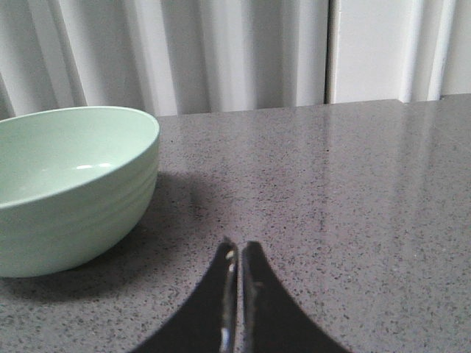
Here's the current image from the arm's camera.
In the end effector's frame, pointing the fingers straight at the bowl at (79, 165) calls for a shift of 16 cm to the left and 6 cm down.
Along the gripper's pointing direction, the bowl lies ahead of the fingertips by 26 cm.
